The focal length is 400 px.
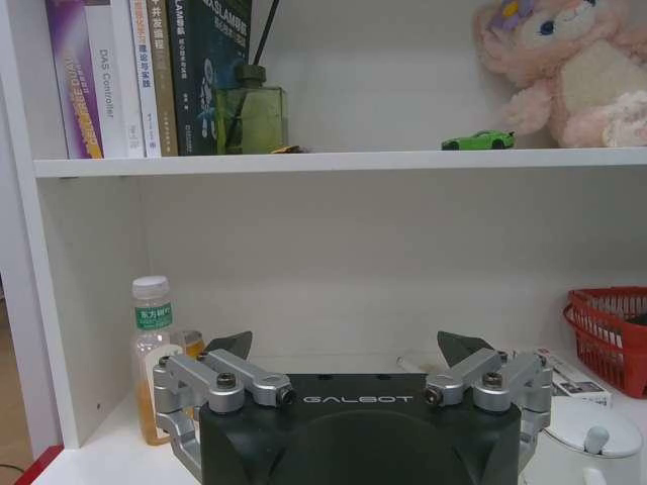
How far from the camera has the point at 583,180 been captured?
0.66 meters

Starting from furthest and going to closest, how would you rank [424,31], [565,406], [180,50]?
1. [424,31]
2. [180,50]
3. [565,406]

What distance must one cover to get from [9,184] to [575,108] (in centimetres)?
88.0

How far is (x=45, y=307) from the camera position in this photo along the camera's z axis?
446mm

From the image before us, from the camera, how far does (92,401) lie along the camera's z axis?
512 millimetres

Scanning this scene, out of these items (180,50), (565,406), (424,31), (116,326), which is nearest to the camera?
(565,406)

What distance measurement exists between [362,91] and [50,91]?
420 mm

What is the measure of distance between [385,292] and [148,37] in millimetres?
504

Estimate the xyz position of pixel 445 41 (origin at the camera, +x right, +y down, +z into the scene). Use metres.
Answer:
(0.188, -0.322, 0.616)

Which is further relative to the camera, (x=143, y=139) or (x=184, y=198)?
(x=184, y=198)

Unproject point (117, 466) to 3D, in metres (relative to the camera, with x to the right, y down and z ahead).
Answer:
(-0.239, 0.252, 0.455)

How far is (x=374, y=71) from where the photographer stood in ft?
2.05

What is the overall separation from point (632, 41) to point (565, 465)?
1.776 feet

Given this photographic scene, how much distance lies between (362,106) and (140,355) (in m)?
0.48

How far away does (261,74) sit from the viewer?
51.6 centimetres

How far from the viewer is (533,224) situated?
26.46 inches

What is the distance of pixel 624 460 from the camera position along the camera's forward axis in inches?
12.89

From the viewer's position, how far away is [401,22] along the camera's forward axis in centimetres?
61.1

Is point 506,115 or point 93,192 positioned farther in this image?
point 506,115

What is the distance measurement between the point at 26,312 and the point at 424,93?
780mm

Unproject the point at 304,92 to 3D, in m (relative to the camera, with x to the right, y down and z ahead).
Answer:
(-0.032, -0.247, 0.630)

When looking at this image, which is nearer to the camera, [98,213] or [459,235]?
[98,213]

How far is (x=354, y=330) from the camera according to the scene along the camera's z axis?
0.71 metres
